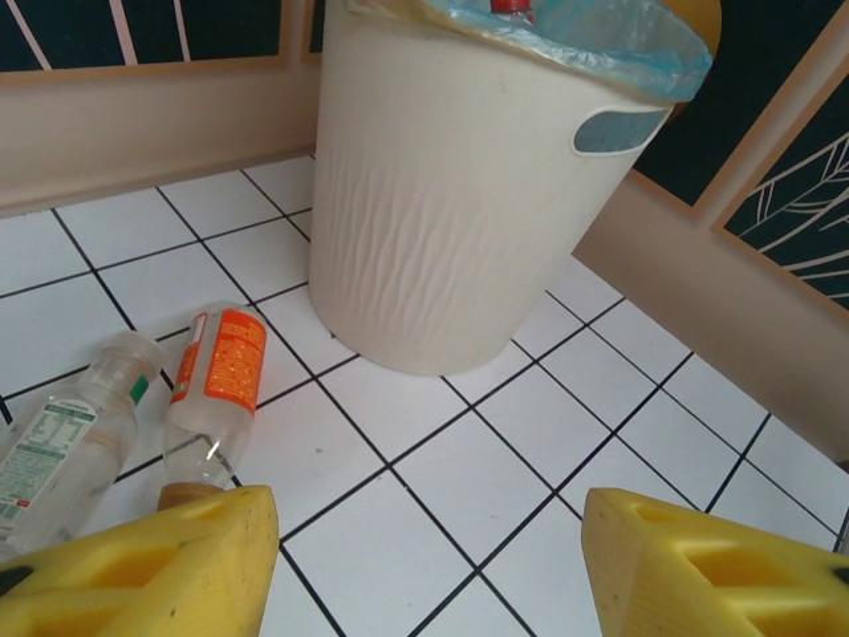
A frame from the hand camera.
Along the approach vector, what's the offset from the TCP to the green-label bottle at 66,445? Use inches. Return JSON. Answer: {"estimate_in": 6.7}
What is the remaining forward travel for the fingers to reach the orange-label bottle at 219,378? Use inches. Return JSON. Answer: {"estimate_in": 9.2}
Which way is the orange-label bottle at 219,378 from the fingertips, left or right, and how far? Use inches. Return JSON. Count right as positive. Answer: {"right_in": -5.6}
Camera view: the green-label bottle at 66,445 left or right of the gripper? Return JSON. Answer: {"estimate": "left"}
